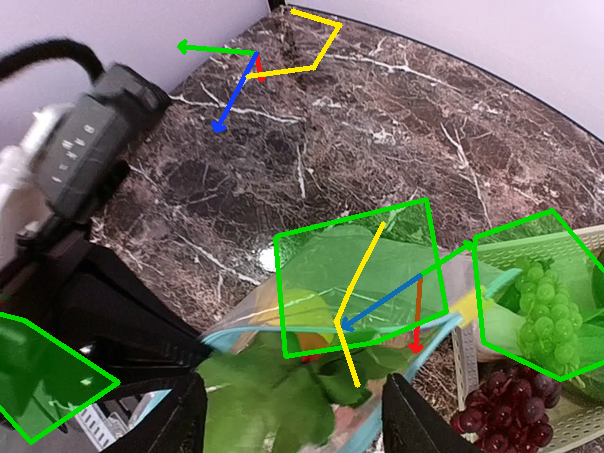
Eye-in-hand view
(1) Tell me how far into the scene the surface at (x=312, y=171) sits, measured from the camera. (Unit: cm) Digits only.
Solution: 42.3
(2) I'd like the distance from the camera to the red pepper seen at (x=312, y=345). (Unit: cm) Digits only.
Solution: 12.3
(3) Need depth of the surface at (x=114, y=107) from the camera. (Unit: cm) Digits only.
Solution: 8.0
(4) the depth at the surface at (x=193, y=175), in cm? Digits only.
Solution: 45.8
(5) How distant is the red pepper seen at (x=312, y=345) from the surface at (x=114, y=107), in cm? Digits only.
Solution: 11.1
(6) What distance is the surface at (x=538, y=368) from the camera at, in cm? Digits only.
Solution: 19.5
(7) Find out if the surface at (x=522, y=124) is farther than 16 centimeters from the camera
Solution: yes
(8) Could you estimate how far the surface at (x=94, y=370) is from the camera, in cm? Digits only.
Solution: 11.3
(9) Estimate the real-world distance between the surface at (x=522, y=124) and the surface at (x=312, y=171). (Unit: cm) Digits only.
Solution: 33.9
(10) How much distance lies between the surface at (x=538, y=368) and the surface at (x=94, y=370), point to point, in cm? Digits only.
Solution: 30.4
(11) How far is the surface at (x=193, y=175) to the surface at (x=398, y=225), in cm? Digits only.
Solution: 29.6
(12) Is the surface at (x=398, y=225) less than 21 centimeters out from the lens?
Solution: no
